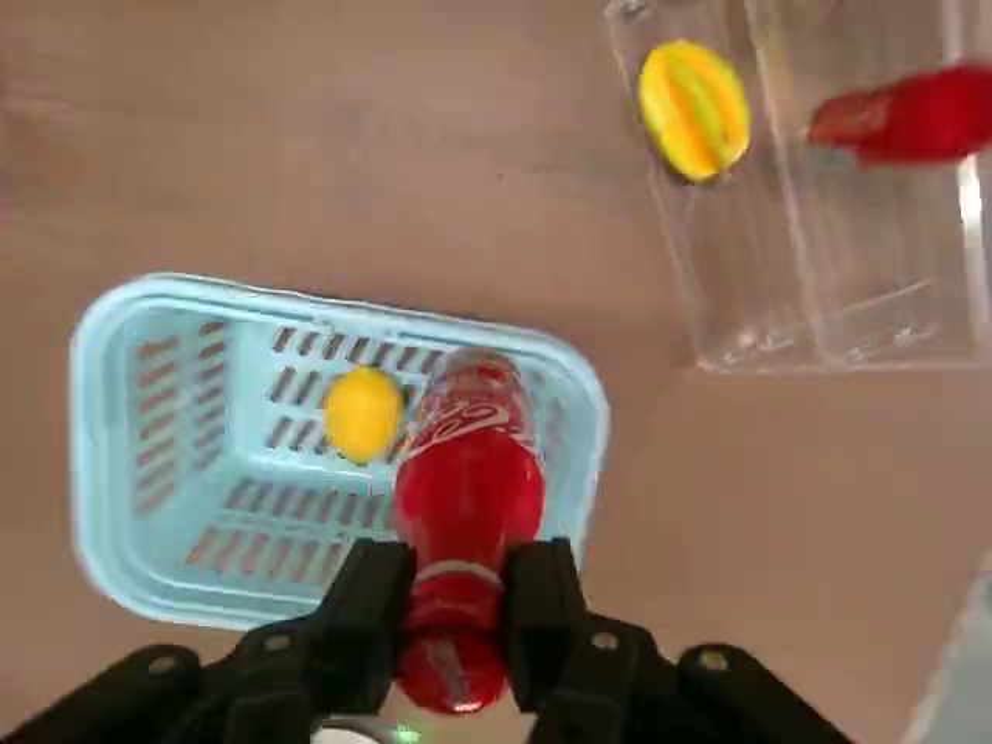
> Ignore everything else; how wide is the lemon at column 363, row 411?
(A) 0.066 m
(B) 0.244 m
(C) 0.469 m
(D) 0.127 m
A
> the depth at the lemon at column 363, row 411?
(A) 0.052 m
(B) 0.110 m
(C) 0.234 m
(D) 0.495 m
D
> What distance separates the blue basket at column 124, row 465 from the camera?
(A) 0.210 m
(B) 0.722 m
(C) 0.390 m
C
